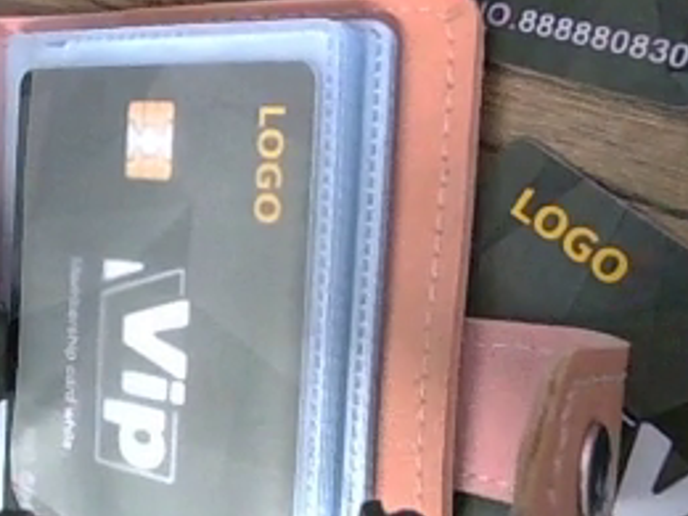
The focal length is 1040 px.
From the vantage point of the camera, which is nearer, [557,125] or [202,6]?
[557,125]

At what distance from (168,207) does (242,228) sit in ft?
0.042

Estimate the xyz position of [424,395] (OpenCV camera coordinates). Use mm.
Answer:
(9, 16, 128)

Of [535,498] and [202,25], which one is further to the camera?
[202,25]

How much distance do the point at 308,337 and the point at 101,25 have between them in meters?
0.060

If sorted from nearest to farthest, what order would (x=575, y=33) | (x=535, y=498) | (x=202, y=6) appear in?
1. (x=535, y=498)
2. (x=575, y=33)
3. (x=202, y=6)

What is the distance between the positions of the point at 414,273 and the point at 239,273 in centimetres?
2.2

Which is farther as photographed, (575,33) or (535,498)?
(575,33)

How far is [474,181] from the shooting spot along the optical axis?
0.429 ft

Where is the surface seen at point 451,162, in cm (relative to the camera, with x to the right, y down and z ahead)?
(1.3, -1.2, 12.7)

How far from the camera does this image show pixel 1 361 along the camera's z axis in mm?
153

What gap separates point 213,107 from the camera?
135 mm

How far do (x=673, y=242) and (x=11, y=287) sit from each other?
0.095m

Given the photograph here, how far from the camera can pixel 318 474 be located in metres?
0.131

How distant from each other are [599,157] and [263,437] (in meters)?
0.054

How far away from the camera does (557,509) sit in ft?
0.348

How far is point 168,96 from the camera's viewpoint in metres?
0.139

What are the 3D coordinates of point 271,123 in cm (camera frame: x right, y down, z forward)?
(-0.9, -1.7, 13.0)

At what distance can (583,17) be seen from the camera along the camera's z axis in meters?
0.125

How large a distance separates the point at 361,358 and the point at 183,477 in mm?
31

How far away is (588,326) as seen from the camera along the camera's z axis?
12.7cm

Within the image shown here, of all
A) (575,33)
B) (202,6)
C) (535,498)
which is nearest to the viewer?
(535,498)

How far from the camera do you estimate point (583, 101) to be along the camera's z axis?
0.126 m
